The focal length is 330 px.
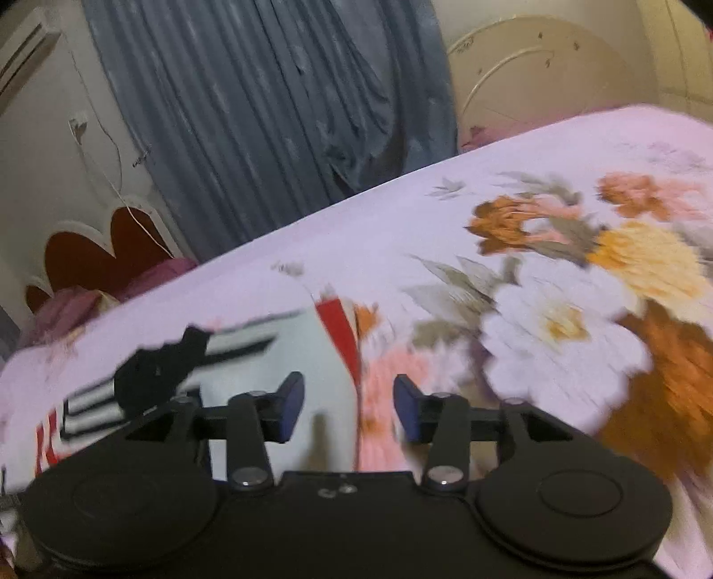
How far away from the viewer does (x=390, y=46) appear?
3.607 ft

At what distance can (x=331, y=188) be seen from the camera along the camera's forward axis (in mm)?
1528

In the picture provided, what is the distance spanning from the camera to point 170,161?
52.52 inches

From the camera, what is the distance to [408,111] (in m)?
1.278

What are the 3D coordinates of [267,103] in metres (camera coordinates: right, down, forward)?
(-0.372, -0.893, 1.262)

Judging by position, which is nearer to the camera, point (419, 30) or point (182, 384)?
point (182, 384)

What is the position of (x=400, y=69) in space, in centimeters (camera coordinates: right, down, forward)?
(22.1, -102.2, 117.8)

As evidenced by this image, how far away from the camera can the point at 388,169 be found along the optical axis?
55.35 inches

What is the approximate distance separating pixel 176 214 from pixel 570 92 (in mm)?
2313

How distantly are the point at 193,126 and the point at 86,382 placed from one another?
1.314 meters

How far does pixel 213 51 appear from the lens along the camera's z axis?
3.556ft

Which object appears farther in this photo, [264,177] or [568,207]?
[264,177]

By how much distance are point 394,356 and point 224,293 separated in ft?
0.978

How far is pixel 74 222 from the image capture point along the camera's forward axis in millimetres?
1420

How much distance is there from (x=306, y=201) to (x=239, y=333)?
131.1 cm

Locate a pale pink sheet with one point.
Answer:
(557, 312)

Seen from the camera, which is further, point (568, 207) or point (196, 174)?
point (196, 174)

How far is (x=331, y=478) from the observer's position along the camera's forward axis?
57mm
